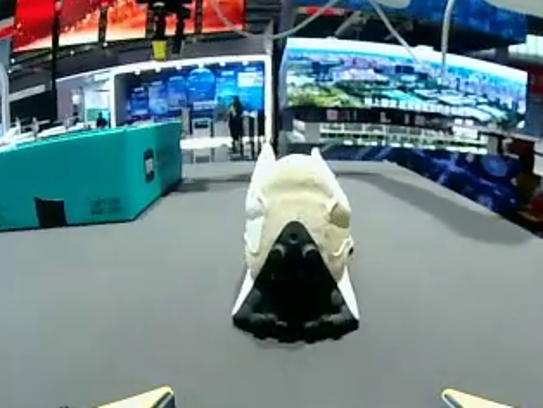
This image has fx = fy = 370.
Point [101, 94] is how far from the camera? (in m)
Answer: 5.30
Compute the depth of point [453, 78] in camera coordinates. (in m)
Answer: 2.47
Guess how far point [37, 99] is from the lens. (in m)
Answer: 4.90
From the camera, how far is point [211, 251]? (in m)
Answer: 0.41
